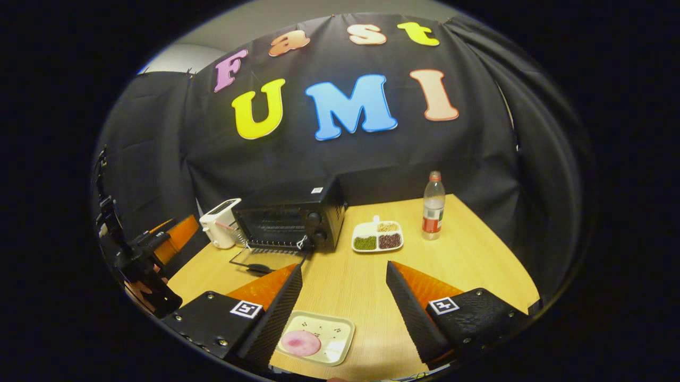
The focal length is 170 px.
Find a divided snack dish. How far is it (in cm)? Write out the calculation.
Location: (376, 235)
Edges: (352, 235), (402, 231)
Apparent size = √((402 − 352)² + (235 − 231)²) = 50 px
Physical size ≈ 15.9 cm
Distance from the camera = focal length × physical size / apparent size = 170 × 15.9 / 50 = 54.1 cm
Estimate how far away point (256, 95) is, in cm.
60.8
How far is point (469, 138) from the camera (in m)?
0.559
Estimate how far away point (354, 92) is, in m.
0.567
